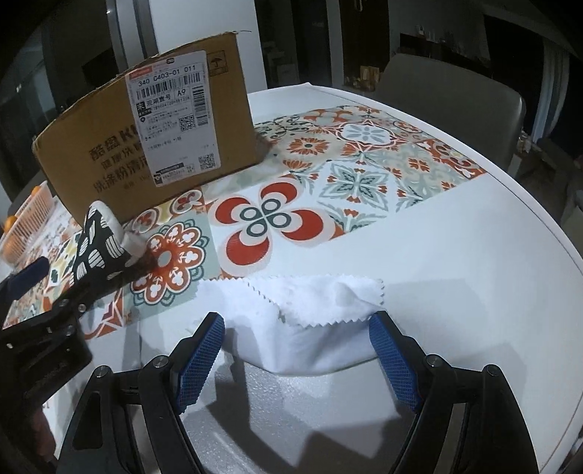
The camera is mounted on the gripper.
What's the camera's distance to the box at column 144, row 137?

roughly 16.7 cm

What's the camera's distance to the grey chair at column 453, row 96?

roughly 29.2 cm

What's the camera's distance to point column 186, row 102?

roughly 16.4 cm

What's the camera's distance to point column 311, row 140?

roughly 27.7 cm

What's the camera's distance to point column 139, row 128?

roughly 15.8 cm

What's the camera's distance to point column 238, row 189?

roughly 21.7 cm

